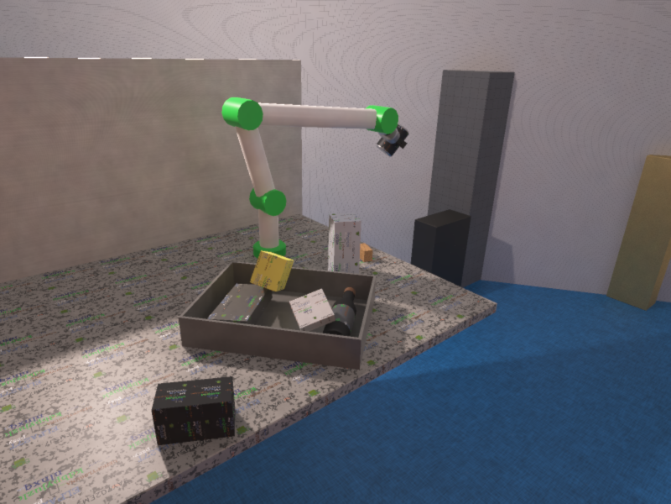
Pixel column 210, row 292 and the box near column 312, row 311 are 1.0 feet apart.
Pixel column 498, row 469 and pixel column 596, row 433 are 1.8 feet apart.
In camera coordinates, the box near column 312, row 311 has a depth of 3.3 feet.
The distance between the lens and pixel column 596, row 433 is 6.8 feet.
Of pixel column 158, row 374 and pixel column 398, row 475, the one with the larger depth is pixel column 398, row 475.
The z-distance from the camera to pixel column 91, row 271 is 4.5 feet.
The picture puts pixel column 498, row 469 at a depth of 6.2 feet.
